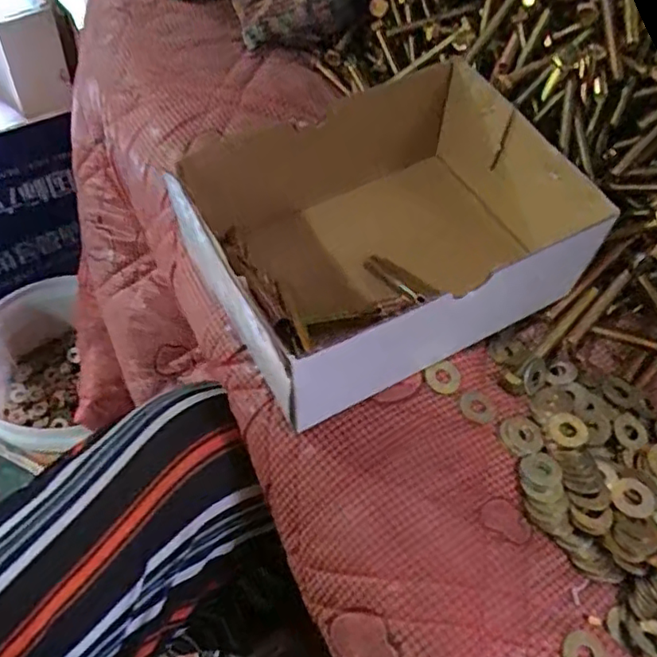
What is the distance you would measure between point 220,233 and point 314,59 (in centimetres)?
19.1

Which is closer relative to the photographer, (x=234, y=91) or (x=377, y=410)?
(x=377, y=410)

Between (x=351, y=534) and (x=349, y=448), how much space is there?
39 millimetres

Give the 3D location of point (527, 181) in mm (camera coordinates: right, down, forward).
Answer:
(111, -82, 347)

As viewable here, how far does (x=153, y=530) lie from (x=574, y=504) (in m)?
0.209

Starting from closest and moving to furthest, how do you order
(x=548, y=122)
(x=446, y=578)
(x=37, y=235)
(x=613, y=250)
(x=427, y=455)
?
(x=446, y=578) < (x=427, y=455) < (x=613, y=250) < (x=548, y=122) < (x=37, y=235)

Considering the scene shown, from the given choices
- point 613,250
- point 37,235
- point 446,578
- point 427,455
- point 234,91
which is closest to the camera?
point 446,578

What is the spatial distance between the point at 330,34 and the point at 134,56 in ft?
0.479

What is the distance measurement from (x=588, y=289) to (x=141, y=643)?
312mm

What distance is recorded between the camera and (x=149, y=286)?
0.587 m

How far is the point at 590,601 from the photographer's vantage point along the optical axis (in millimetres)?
274

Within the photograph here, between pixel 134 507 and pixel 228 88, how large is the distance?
0.293m

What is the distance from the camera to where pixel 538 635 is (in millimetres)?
257

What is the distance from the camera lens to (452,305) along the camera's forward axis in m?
0.276

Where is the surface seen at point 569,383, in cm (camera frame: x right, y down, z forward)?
(13.1, 3.0, 33.8)

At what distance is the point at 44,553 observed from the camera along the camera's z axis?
308 mm

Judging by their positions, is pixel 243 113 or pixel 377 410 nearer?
pixel 377 410

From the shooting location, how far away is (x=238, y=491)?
0.338 metres

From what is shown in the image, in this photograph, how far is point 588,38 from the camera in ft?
1.222

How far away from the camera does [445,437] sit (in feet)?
1.007

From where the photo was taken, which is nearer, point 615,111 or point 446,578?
point 446,578

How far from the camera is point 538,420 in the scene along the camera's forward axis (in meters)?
0.322

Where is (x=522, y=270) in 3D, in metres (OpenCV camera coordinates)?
(0.089, -0.026, 0.286)
